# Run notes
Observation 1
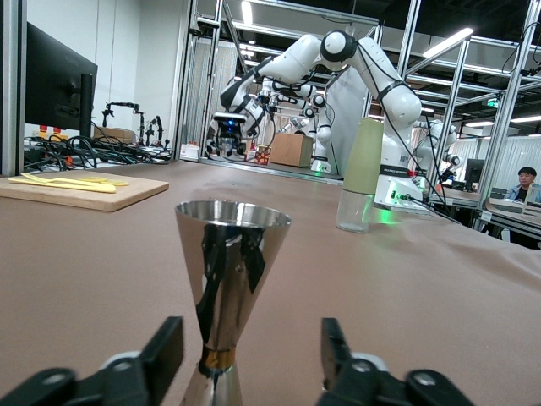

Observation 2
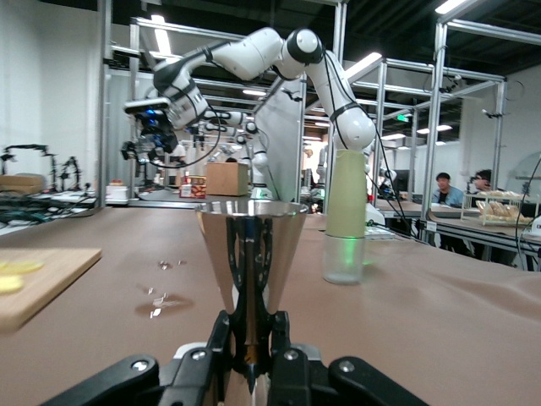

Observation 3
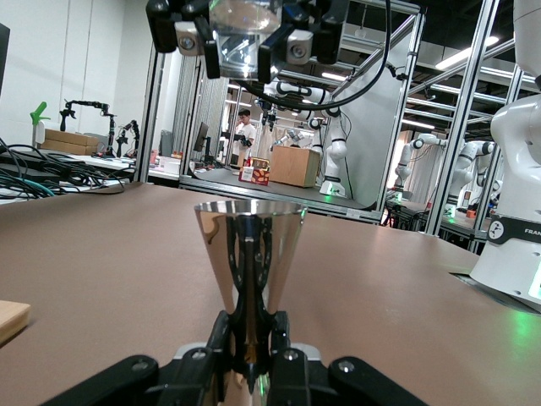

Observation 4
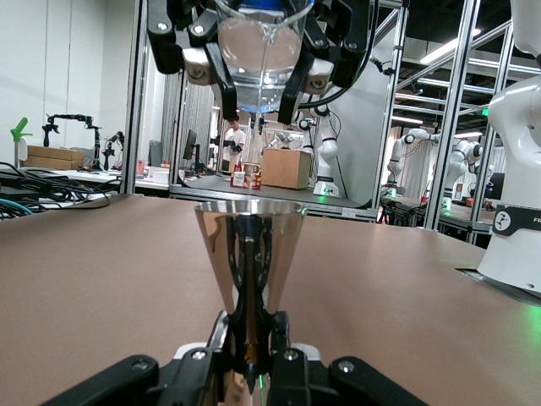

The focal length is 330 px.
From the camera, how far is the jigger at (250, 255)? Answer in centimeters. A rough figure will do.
11
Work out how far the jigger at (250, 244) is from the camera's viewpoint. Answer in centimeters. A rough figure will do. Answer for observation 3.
11
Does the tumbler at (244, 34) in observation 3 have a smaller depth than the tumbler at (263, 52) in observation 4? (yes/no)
No
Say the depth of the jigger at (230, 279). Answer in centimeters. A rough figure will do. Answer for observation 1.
11
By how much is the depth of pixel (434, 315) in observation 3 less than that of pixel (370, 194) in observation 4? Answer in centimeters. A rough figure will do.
154
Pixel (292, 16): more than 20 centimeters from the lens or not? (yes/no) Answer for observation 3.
Yes
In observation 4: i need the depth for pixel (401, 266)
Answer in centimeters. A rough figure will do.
67
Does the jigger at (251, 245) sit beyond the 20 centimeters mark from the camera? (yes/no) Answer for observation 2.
No
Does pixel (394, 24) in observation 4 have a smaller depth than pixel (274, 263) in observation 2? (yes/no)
No
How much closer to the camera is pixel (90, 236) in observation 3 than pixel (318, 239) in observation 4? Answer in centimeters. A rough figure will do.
31
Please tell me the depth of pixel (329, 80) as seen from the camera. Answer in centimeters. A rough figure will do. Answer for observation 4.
25
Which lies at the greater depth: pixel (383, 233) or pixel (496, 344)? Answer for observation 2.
pixel (383, 233)
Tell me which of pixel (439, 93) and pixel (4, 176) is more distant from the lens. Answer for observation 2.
pixel (4, 176)
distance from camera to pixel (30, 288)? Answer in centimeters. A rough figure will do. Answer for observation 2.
42
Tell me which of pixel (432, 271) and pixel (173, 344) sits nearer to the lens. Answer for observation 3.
pixel (173, 344)
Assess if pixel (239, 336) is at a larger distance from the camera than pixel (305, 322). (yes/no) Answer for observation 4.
No
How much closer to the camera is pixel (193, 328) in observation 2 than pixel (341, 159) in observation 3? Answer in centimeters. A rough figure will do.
213
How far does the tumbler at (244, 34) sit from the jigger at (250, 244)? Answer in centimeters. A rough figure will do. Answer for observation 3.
28
